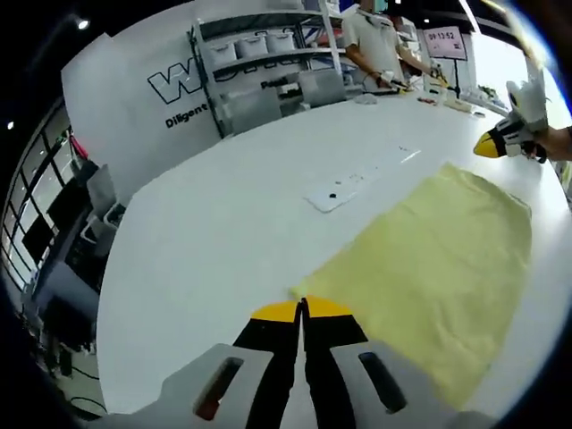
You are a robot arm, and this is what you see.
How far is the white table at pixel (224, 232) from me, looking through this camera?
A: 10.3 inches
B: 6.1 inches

A: 10.3 inches

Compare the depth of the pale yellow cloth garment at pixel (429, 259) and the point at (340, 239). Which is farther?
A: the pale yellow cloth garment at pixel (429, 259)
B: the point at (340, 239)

B: the point at (340, 239)

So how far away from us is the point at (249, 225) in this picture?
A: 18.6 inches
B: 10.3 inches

B: 10.3 inches

